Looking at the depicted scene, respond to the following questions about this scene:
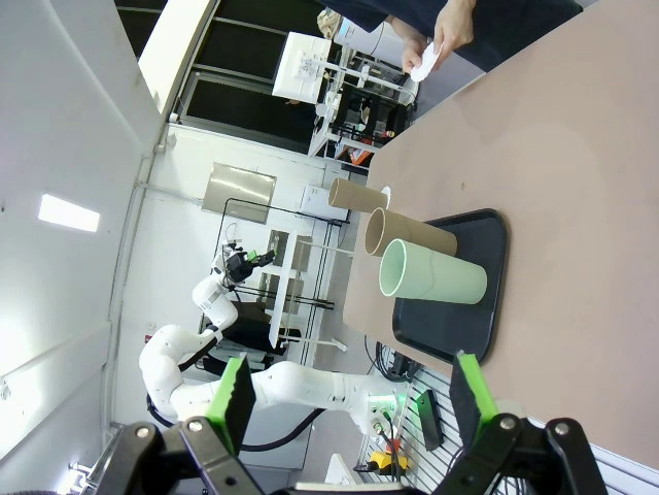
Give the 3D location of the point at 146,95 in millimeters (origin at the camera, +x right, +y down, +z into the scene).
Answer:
(-1960, -1701, 3359)

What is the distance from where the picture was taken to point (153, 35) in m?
3.732

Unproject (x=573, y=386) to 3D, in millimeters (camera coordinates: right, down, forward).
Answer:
(288, 155, 357)

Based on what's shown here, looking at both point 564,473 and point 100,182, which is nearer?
point 564,473

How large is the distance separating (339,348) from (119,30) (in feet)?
11.764

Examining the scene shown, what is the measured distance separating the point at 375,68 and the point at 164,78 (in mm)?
2481

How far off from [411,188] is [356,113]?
252.3 cm

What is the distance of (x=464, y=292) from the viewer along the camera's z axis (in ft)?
1.811

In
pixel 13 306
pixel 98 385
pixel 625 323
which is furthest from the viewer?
pixel 98 385

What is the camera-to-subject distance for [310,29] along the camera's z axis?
15.732 feet

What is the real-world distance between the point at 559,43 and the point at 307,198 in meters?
4.140

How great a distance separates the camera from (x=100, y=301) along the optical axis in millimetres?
3317

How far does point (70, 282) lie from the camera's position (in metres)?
2.572

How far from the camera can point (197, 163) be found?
13.983 feet

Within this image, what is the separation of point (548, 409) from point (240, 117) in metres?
4.833

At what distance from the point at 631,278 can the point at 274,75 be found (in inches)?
202.20

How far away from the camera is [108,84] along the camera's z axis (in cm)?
242.3

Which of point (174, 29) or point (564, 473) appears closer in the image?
point (564, 473)

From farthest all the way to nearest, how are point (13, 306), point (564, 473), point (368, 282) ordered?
point (13, 306), point (368, 282), point (564, 473)

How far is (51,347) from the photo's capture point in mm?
2278

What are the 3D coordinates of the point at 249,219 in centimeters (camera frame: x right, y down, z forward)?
(-97.2, -43.5, 435.4)

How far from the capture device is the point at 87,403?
10.212 ft

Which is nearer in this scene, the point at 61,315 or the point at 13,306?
the point at 13,306
